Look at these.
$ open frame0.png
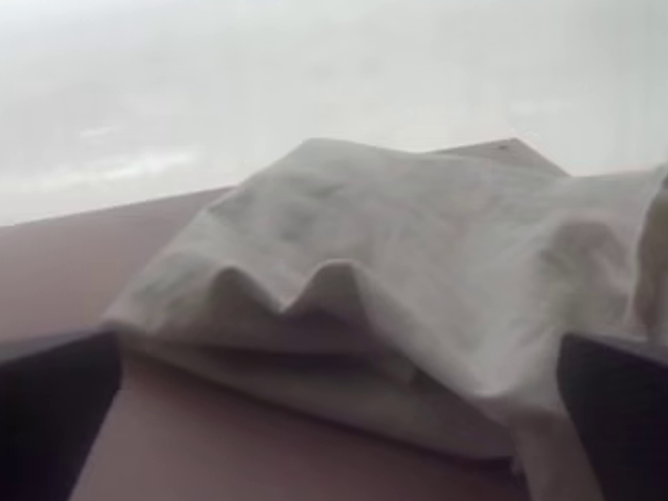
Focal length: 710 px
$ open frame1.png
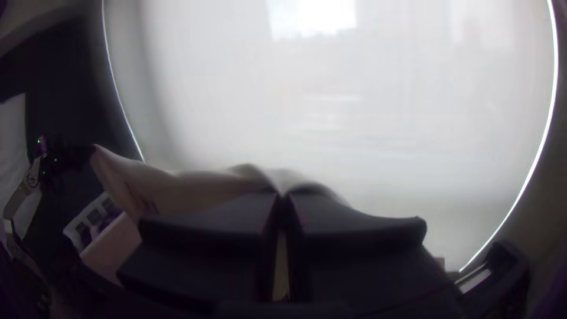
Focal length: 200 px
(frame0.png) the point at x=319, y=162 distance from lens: 42.5 centimetres
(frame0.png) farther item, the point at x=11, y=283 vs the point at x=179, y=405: the point at x=11, y=283
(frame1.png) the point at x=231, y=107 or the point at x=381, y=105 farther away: the point at x=231, y=107
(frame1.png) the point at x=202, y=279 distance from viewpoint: 3.0 centimetres
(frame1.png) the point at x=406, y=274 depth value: 2.9 centimetres
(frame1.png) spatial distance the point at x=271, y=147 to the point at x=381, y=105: 32.2 centimetres
